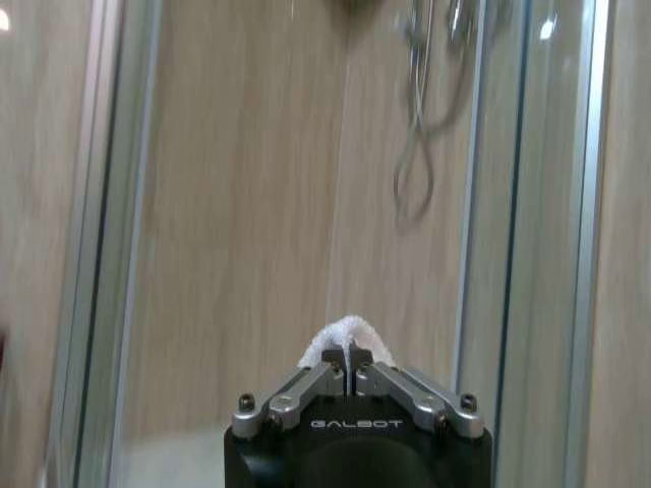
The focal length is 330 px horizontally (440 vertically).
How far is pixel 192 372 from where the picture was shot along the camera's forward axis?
40.64 inches

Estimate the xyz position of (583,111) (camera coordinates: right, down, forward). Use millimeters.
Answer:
(554, -230, 730)

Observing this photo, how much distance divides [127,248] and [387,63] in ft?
3.24

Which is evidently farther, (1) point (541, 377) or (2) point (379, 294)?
(2) point (379, 294)

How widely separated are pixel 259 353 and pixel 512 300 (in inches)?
31.96

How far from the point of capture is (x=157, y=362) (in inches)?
37.91

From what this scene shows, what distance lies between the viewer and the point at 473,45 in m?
0.99

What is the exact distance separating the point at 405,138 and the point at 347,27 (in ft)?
1.70

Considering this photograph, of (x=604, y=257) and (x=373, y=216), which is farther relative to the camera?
(x=373, y=216)

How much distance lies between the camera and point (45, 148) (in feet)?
2.59

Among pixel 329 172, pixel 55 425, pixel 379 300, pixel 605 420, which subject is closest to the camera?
pixel 605 420

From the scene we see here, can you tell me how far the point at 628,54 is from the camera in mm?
710

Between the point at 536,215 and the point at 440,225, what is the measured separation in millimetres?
270

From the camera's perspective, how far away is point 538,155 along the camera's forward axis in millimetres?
810

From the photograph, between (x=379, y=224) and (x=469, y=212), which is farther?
(x=379, y=224)

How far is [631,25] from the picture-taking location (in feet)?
2.34

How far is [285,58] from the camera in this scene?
1.22 meters

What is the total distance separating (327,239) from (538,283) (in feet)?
2.55

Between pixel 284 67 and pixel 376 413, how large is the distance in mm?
1226

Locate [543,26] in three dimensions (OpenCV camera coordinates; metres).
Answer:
(0.525, -0.416, 0.821)

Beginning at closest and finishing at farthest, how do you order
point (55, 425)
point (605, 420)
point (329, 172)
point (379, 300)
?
point (605, 420) → point (55, 425) → point (379, 300) → point (329, 172)

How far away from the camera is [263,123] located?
1172mm

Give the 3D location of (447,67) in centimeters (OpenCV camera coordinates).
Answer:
(36.7, -43.8, 105.7)
